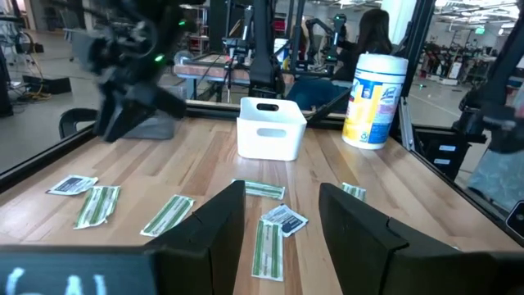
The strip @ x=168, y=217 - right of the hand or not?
no
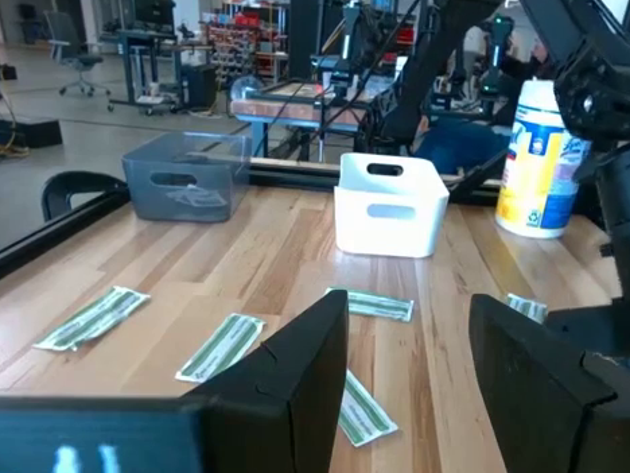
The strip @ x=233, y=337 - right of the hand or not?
no
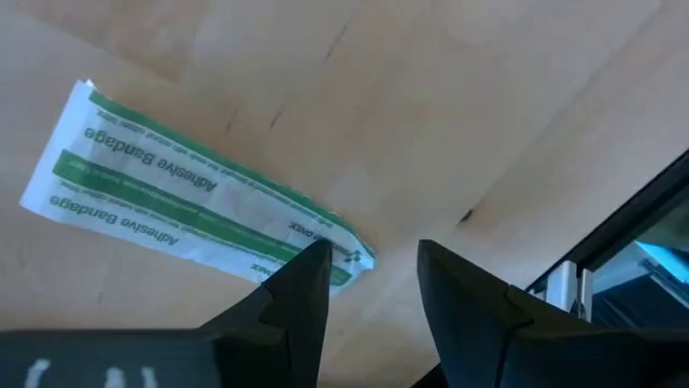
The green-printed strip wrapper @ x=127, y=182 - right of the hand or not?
no
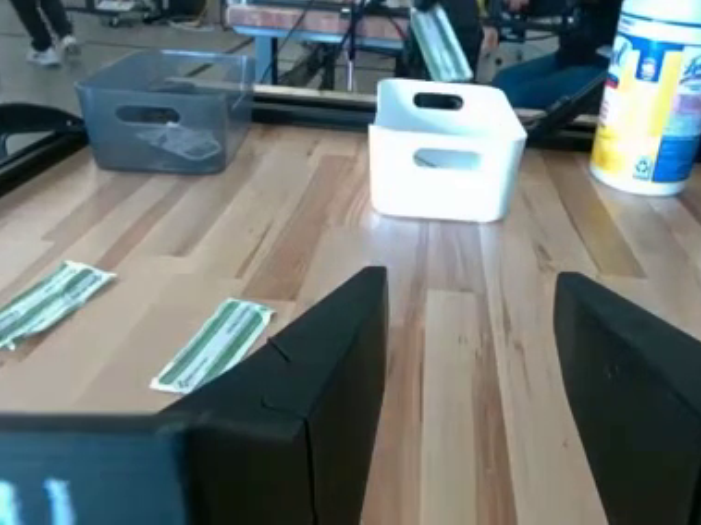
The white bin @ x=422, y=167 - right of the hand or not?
no
